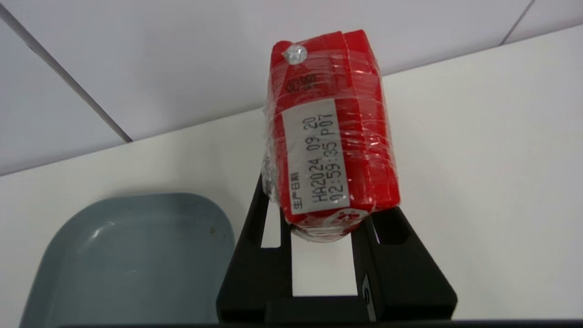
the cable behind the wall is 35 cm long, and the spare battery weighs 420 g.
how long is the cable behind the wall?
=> 35 cm
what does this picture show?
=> a black gripper is holding a shiny red package with a printed label above a white surface, with a grey-blue plate off to the left.
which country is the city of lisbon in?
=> portugal
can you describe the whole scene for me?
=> a black gripper reaches in from the bottom and holds up a red plastic-wrapped package with a date printed on a pale label. a smooth grey-blue plate with rounded corners sits to the left on a plain white surface. behind it all is a white paneled wall with thin dark seams.
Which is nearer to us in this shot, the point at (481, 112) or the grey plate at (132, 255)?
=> The grey plate at (132, 255)
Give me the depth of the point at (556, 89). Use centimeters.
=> 29.4 cm
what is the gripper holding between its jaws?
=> a red wrapped package is between the gripper's jaws.
